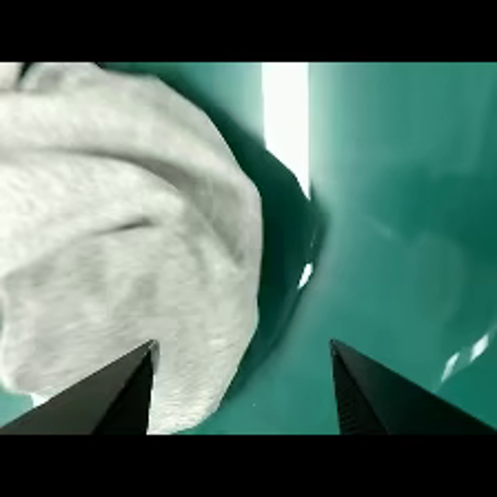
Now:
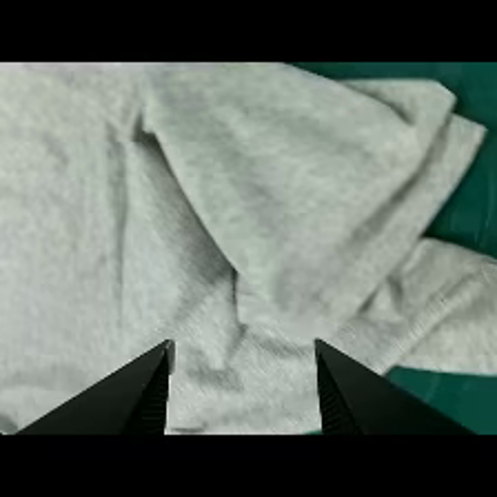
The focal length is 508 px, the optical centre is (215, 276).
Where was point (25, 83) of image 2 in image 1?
out of view
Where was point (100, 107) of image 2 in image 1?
out of view
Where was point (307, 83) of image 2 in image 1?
out of view
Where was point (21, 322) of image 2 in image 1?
out of view
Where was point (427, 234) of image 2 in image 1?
out of view
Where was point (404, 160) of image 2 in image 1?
out of view
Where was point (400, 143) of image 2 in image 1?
out of view
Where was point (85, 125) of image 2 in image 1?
out of view
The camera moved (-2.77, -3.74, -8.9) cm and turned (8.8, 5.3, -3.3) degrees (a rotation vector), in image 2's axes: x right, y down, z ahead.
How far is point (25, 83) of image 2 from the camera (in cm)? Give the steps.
In image 1: out of view, so can't triangulate
Depth ~ 36.7 cm
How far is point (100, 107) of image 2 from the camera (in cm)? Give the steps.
In image 1: out of view, so can't triangulate
Depth ~ 34.7 cm
